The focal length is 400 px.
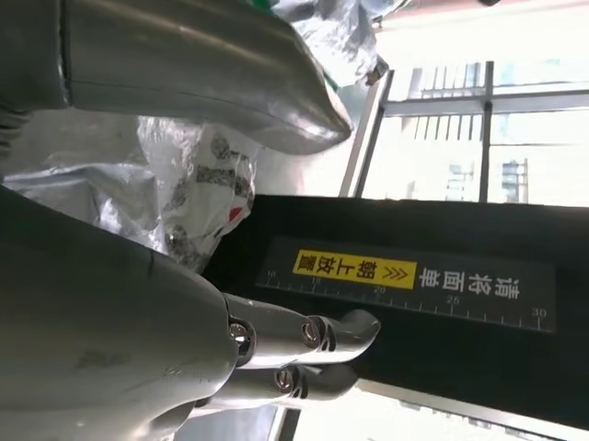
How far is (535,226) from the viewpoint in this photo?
28.0 centimetres

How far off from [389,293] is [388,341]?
34 millimetres

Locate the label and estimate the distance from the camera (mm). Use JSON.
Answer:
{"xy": [353, 268], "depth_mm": 299}

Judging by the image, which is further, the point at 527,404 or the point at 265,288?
the point at 265,288

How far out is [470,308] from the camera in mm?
259

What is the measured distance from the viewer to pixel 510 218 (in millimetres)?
289

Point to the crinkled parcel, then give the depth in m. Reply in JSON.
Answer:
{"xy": [187, 184], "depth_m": 0.249}

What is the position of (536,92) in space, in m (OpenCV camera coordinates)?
(1.859, -0.991, 3.162)

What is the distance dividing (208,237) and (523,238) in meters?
0.21

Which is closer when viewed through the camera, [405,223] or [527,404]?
[527,404]

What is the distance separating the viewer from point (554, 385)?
0.728ft

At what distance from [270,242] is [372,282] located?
0.09m

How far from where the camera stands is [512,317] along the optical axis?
249mm

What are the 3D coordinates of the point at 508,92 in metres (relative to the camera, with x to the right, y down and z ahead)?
(1.695, -1.021, 3.246)

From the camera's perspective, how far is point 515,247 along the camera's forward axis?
0.902ft

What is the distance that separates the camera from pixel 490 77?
10.867 ft

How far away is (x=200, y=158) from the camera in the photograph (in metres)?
0.26
